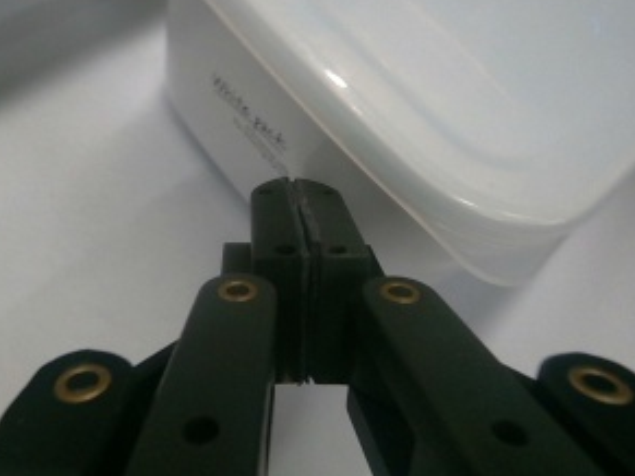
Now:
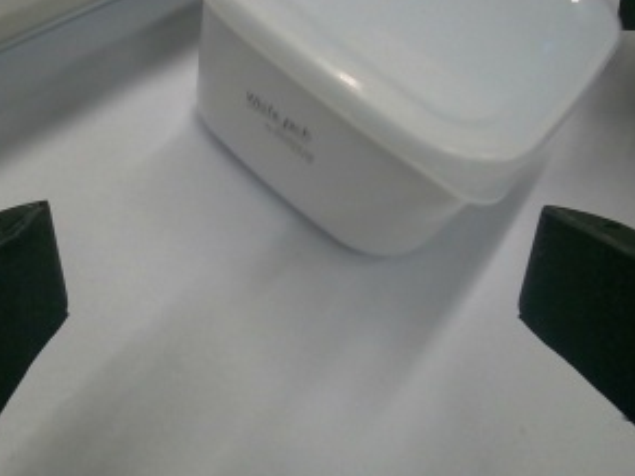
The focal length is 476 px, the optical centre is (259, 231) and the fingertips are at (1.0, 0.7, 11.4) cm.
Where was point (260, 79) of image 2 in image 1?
[230, 62]
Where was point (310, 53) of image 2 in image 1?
[293, 43]
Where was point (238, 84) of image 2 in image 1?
[206, 63]
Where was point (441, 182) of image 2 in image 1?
[439, 238]
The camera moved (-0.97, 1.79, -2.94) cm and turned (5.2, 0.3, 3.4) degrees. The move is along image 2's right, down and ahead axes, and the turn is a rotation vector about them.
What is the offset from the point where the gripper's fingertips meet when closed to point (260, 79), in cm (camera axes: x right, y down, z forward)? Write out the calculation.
Same point in image 1: (230, 62)
Lens distortion: small
With the camera's turn undone = (230, 62) rotated by (-5.2, -0.3, -3.4) degrees = (220, 111)
Parallax in x = 220 - 260 = -40 px
Pixels from centre = 220 - 259 = -39 px
Depth = (focal length × move right - pixels from centre × move ahead) / parallax = (476 × (-0.97) - (-39) × (-2.94)) / (-40) = (-461.72 - 114.66) / (-40) = -576.38 / (-40) = 14.4 cm
Right of the camera = (x - centre x) × depth / focal length = (260 - 259) × 14.4 / 476 = 0.0 cm
Down from the camera = (y - centre y) × depth / focal length = (79 - 231) × 14.4 / 476 = -4.6 cm
From the fingertips = (right, down, depth) - fingertips = (0.0, -4.6, 14.4) - (1.0, 0.7, 11.4) = (-1.0, -5.3, 3.0) cm
Between the fingers? no
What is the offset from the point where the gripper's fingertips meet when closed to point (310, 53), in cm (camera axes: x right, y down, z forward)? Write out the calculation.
Same point in image 1: (293, 43)
Lens distortion: small
With the camera's turn undone = (293, 43) rotated by (-5.2, -0.3, -3.4) degrees = (280, 90)
Parallax in y = 90 - 53 = 37 px
Pixels from centre = 90 - 231 = -141 px
Depth = (focal length × move down - pixels from centre × move ahead) / parallax = (476 × 1.79 - (-141) × (-2.94)) / 37 = (852.04 - 414.54) / 37 = 437.5 / 37 = 11.8 cm
Right of the camera = (x - centre x) × depth / focal length = (310 - 259) × 11.8 / 476 = 1.3 cm
Down from the camera = (y - centre y) × depth / focal length = (53 - 231) × 11.8 / 476 = -4.4 cm
From the fingertips = (right, down, depth) - fingertips = (1.3, -4.4, 11.8) - (1.0, 0.7, 11.4) = (0.3, -5.1, 0.4) cm
Between the fingers? no
